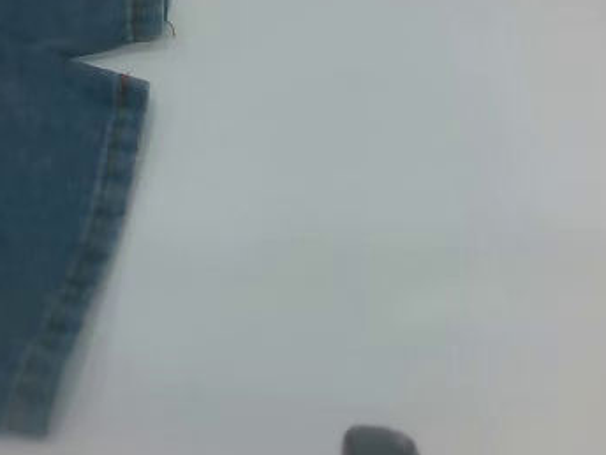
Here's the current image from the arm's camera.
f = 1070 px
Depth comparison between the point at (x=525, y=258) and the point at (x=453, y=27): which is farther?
The point at (x=453, y=27)
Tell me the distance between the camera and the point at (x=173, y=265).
About 47.7 cm
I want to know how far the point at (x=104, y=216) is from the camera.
About 48.8 cm
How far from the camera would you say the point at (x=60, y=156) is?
About 50.2 cm
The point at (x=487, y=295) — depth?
About 47.8 cm
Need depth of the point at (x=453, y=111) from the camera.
About 53.2 cm
